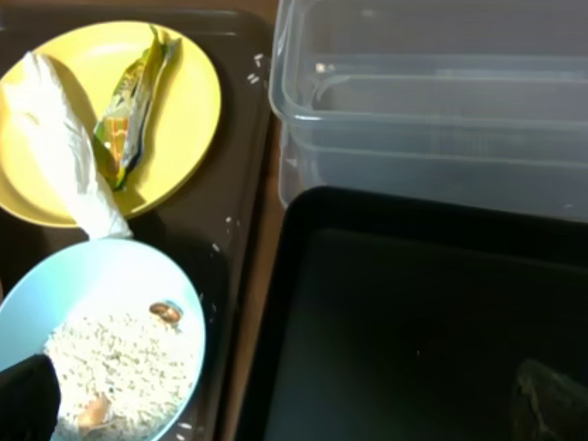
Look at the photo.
Looking at the photo, should the gripper move up or down to increase its distance from the yellow plate near (92, 51)? -> down
Across the image, toward the yellow plate near (92, 51), which way does the black tray near (427, 290) need to go? Left or right? -> left
in the photo, does the yellow plate near (92, 51) have to go down or up to get to the black tray near (427, 290)? -> down
If we drive the gripper forward 10 cm, do the fingertips go past the point where they'd be even with the yellow plate near (92, 51)? Answer yes or no. -> no
